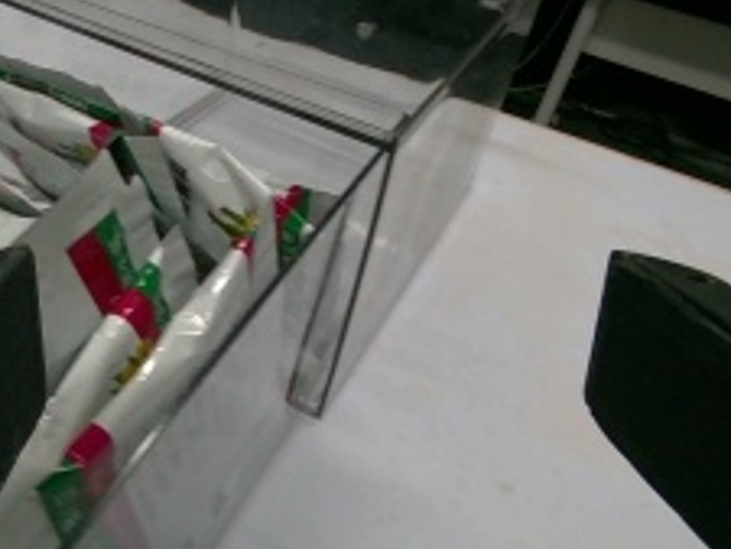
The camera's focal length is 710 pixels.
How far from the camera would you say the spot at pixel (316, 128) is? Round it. 18 centimeters
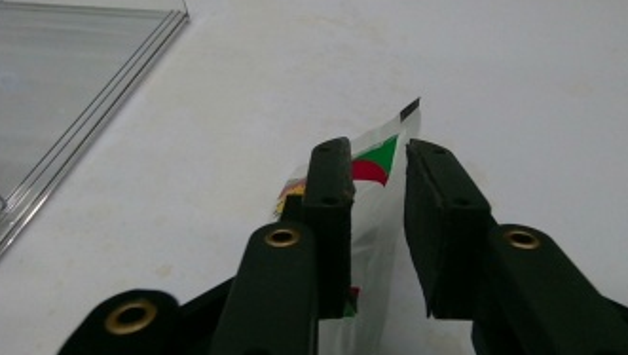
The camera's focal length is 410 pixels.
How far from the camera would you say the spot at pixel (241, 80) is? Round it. 23 centimeters
